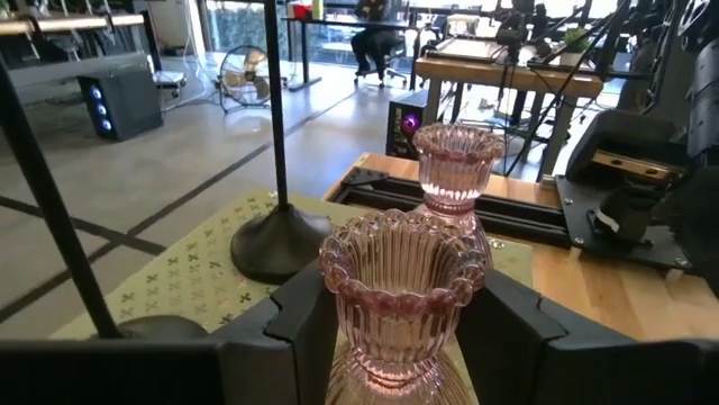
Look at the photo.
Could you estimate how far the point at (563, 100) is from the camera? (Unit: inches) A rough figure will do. 58 inches from the camera.
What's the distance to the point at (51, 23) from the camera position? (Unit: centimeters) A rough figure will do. Around 246 centimeters.
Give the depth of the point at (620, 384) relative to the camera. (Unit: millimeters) I'd estimate 43 millimeters.
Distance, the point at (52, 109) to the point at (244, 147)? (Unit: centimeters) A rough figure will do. They're about 183 centimeters apart.
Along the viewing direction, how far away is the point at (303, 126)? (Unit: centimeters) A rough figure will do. The camera is 325 centimeters from the point at (303, 126).
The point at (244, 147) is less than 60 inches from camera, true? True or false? False
